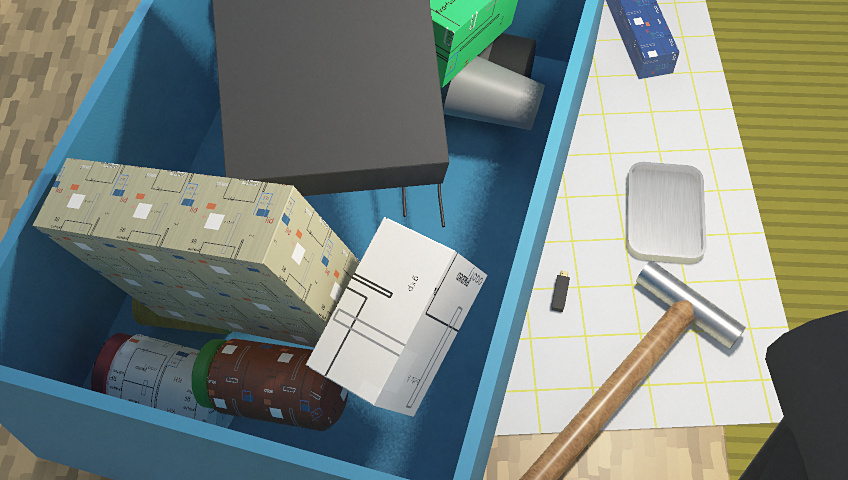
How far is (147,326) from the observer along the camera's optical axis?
0.98 metres

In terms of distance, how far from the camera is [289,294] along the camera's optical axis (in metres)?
0.72

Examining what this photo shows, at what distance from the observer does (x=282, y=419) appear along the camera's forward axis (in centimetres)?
80.0

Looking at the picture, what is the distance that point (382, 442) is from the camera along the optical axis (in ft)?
3.00

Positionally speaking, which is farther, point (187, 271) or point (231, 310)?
point (231, 310)

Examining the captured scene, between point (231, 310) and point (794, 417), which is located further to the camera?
point (231, 310)

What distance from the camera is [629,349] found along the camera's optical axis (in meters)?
0.96

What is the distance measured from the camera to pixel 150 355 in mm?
883

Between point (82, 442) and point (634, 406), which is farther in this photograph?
point (634, 406)

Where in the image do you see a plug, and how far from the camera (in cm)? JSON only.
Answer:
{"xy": [560, 291], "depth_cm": 98.4}

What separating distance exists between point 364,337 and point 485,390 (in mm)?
100

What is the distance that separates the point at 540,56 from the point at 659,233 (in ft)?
0.86

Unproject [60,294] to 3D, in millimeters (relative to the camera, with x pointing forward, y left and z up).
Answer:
(863, 316, -47)

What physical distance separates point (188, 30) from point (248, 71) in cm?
20.3

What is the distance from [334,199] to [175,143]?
0.568ft

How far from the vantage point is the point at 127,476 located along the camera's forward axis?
873 millimetres

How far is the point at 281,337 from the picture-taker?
847mm

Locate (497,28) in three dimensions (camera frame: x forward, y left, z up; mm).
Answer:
(993, -74, 212)

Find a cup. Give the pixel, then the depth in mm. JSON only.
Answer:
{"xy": [493, 95], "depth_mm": 980}
